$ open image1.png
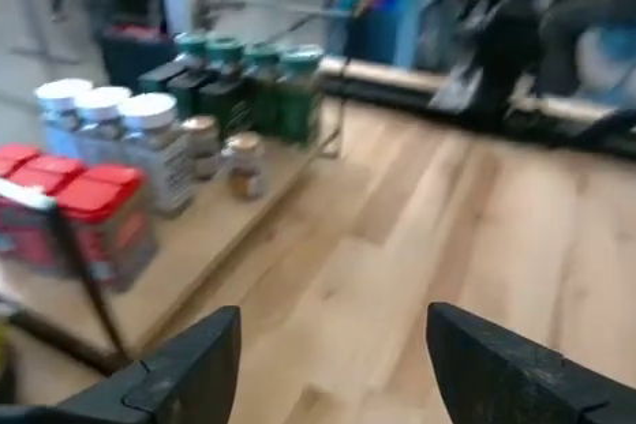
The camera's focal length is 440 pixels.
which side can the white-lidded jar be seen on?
Left.
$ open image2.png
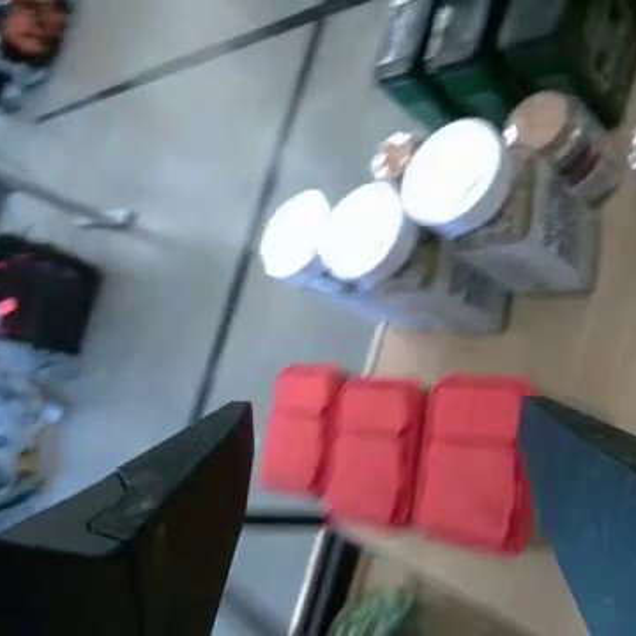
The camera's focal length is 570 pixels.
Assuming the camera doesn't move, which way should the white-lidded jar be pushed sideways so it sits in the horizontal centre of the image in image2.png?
Left.
